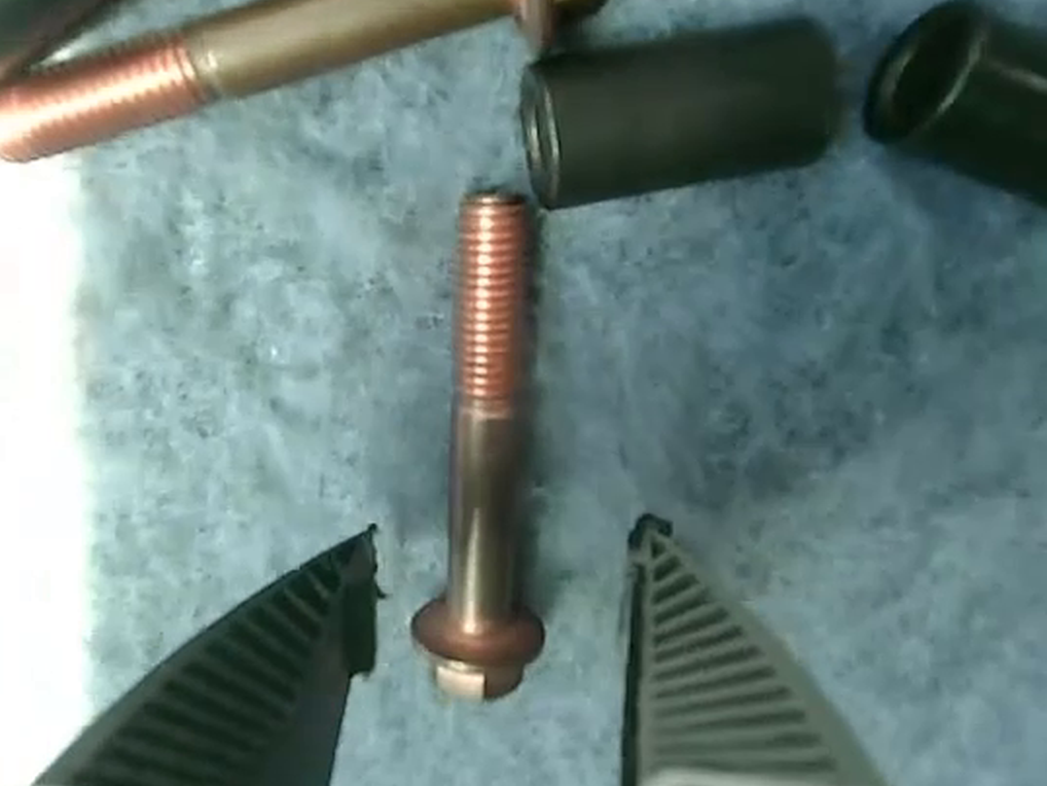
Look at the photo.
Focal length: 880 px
How long is the loose sleeve, as best you can tell, in metres?
0.036m
What depth does the camera see the copper-coloured bolt at, in metres?
0.124m
Measure the straight-line distance from the loose sleeve near [687, 107] to the copper-coloured bolt near [487, 386]. Use metres.
0.045m
Is the loose sleeve small enough across to fit a 0.03m opening? True or false?
True
